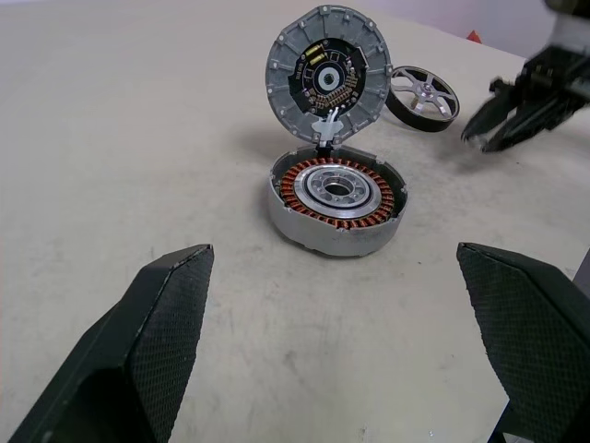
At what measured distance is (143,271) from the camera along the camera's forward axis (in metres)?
0.07

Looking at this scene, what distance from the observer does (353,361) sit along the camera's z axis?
0.594 feet

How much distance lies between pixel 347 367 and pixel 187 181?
163 millimetres

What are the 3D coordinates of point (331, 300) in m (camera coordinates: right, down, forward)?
(0.021, 0.043, 0.205)

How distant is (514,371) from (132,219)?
0.702 ft

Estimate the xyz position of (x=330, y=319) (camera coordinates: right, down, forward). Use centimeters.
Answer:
(1.9, 5.1, 19.6)

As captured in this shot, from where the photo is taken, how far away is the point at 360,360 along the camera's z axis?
18.2cm

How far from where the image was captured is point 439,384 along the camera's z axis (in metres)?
0.18

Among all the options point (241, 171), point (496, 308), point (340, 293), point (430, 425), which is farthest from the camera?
point (241, 171)

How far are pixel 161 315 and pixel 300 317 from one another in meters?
0.13

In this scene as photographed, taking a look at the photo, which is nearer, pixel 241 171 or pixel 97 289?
pixel 97 289

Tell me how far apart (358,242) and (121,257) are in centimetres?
13.6

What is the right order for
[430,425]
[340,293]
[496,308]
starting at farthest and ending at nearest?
[340,293]
[430,425]
[496,308]

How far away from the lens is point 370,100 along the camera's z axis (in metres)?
0.24

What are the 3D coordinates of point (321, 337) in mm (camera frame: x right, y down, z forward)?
(14, 58, 188)

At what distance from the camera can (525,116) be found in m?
0.27

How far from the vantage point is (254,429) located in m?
0.15

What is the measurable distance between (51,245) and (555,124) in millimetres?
359

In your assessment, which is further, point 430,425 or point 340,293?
point 340,293

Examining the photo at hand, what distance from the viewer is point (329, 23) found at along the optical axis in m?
0.22

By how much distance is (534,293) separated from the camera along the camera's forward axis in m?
0.07

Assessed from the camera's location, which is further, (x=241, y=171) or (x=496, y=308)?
(x=241, y=171)

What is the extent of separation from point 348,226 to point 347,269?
0.088ft
